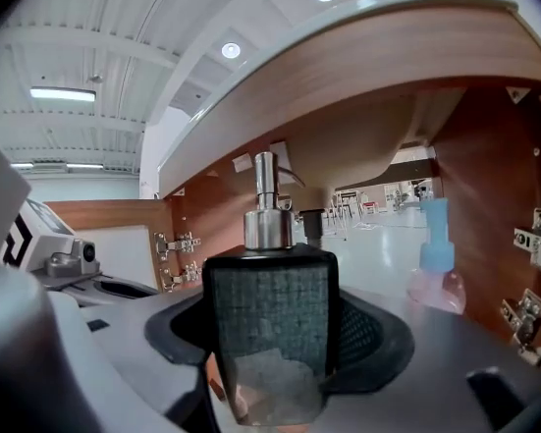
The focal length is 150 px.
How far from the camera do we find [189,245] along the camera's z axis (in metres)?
0.331

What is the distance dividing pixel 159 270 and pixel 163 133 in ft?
13.660

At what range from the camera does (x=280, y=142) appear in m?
0.179

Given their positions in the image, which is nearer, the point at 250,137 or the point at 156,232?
the point at 250,137

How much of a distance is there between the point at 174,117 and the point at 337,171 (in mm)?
4819

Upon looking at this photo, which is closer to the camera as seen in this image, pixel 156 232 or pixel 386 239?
pixel 156 232

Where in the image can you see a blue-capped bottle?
(436, 269)

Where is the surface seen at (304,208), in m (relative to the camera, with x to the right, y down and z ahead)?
(0.060, -0.014, 0.255)

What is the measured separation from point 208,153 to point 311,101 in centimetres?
11.9

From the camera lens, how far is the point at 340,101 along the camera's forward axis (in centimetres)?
6.8

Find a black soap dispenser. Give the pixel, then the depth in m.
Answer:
(272, 318), 0.071 m

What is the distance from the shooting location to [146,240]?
0.836ft

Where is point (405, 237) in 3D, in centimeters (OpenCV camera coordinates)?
(127.9, 20.7, 110.9)

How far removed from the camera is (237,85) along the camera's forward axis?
0.379 feet

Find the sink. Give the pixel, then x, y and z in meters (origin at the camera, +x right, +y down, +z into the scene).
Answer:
[357, 140], at (0.100, -0.087, 0.143)

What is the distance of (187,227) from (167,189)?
0.393 ft

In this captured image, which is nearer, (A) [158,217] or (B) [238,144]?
(B) [238,144]

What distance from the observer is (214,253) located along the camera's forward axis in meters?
0.396

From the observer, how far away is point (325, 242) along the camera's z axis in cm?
146.6

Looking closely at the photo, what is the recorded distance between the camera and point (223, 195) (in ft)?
1.436
